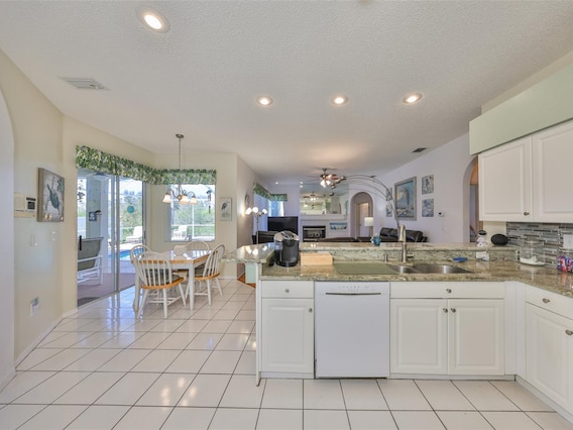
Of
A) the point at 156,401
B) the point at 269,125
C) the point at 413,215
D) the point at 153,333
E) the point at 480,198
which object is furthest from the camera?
the point at 413,215

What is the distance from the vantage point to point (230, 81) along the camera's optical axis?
2.32m

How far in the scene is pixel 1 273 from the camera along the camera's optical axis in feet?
6.48

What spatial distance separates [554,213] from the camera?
171 cm

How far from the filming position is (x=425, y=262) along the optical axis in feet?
7.86

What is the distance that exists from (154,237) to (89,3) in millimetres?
4425

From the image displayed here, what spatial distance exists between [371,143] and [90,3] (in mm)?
3882

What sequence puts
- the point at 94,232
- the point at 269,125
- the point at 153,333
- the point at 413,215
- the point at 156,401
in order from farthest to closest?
the point at 413,215 → the point at 94,232 → the point at 269,125 → the point at 153,333 → the point at 156,401

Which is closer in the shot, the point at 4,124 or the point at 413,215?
the point at 4,124

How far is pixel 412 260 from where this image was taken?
240 centimetres

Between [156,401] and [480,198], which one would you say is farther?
[480,198]

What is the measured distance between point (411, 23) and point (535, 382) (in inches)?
106

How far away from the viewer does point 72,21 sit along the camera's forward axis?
169 centimetres

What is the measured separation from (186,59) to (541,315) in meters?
3.36

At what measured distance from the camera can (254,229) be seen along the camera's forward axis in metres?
7.61

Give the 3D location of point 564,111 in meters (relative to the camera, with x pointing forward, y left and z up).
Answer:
(1.58, -1.98, 0.74)

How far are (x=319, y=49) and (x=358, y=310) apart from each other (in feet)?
6.89

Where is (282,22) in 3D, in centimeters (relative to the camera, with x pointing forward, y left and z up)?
(162, 2, 132)

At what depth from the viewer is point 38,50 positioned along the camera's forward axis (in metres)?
2.02

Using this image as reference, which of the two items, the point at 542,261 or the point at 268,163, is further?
the point at 268,163

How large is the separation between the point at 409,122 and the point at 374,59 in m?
1.64

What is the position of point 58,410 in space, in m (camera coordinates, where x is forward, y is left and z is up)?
(1.73, 1.60, -1.38)

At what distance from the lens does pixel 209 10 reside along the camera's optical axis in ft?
5.09
